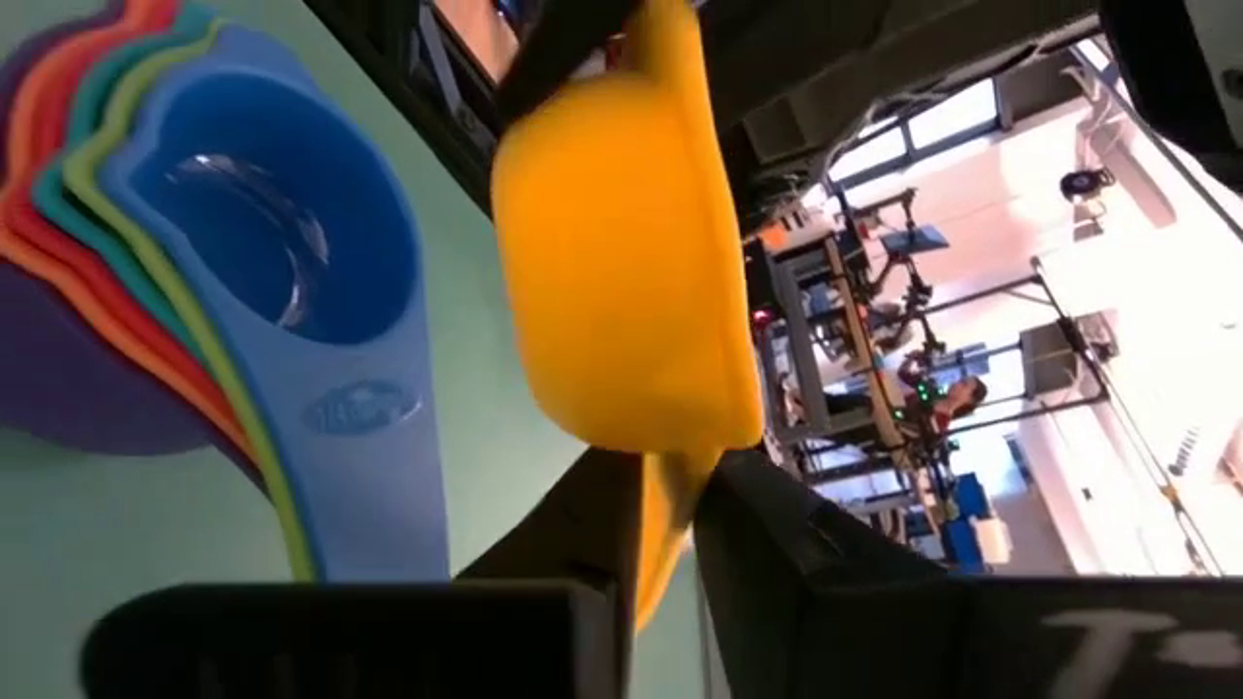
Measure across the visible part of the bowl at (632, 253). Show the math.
Physical size ≈ 2.7 cm
Opposite edges: (518, 339), (746, 295)
Apparent size = √((746 − 518)² + (339 − 295)²) = 232 px
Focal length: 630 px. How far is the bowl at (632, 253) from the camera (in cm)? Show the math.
Depth = focal length × physical size / apparent size = 630 × 2.7 / 232 = 7.3 cm
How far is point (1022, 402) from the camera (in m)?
3.393
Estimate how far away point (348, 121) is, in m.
0.138
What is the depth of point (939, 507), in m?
3.274
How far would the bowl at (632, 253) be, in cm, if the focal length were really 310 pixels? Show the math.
Depth = focal length × physical size / apparent size = 310 × 2.7 / 232 = 3.6 cm
